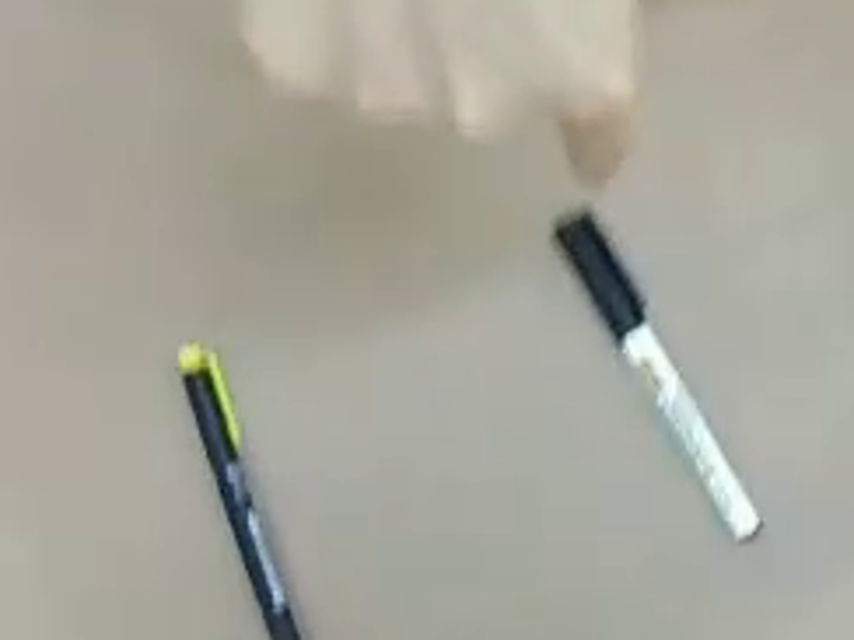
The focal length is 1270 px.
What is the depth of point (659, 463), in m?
0.47
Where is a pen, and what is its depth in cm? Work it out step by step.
Position in the image: (593, 260)
Opposite edges: (570, 219), (753, 533)
Size in pixels = √((753 - 570)² + (533 - 219)²) = 363 px
Physical size ≈ 13.4 cm
Distance from the camera = focal length × physical size / size in pixels = 1270 × 13.4 / 363 = 46.9 cm
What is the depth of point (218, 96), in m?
0.47
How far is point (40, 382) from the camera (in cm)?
45.5
